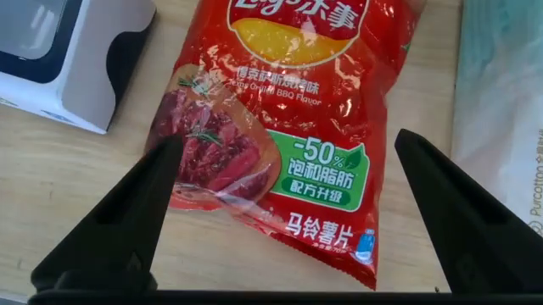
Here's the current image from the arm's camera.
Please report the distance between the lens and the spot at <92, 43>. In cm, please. approximately 17.1 centimetres
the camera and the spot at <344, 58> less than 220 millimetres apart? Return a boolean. true
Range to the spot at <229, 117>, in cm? approximately 15.6 centimetres
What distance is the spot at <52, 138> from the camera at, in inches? approximately 8.2 inches
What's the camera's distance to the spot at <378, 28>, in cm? approximately 16.3 centimetres
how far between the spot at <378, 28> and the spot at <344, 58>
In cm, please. approximately 3.0 centimetres
